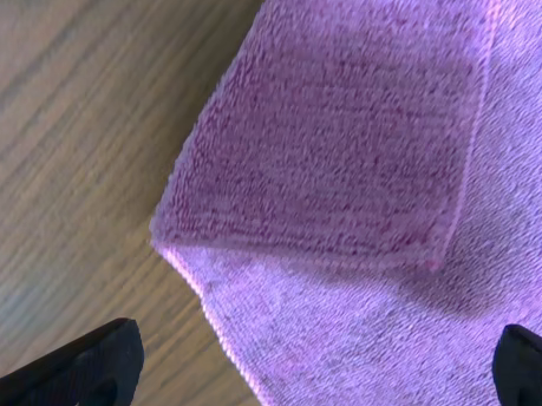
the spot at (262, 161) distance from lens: 14.0 cm
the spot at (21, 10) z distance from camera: 18.3 cm
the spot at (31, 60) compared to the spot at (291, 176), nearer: the spot at (291, 176)
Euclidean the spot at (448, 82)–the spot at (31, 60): 17.7 cm
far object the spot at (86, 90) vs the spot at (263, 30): the spot at (86, 90)
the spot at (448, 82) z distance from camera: 11.8 cm
